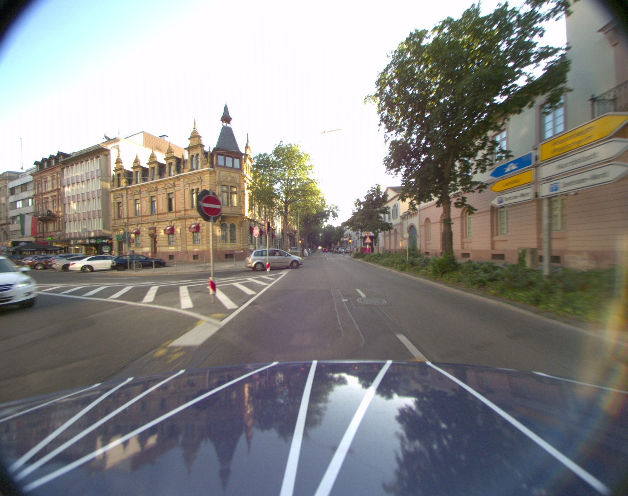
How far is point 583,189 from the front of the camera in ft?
15.9

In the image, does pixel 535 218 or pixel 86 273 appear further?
pixel 86 273

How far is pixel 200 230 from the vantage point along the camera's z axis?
2422 centimetres

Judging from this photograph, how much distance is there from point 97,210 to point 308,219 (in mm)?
30714

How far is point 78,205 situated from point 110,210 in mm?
7303

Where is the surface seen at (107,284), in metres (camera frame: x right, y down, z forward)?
(-11.39, 1.85, 12.11)

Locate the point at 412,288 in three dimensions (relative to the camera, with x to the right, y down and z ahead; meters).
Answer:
(3.86, 1.53, 8.81)

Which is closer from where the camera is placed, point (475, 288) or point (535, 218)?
point (475, 288)

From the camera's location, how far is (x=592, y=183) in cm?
470

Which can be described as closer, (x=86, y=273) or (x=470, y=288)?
(x=470, y=288)

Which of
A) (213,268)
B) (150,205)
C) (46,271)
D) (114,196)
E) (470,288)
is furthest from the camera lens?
(114,196)

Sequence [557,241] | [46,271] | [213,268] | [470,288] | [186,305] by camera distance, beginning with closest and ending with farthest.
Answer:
[186,305] → [470,288] → [557,241] → [213,268] → [46,271]

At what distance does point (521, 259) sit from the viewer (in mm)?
9409

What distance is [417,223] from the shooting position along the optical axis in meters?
26.4

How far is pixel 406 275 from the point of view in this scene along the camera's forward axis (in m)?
12.3

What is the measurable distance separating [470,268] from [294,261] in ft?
35.6

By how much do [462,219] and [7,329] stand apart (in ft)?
75.7

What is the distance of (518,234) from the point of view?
1262 cm

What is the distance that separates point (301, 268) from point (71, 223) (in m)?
41.4

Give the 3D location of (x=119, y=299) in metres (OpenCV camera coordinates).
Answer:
(-6.99, 1.74, 7.86)

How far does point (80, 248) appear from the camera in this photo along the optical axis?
113 ft

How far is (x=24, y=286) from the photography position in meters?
6.31

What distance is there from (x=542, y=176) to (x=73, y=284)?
21092 mm
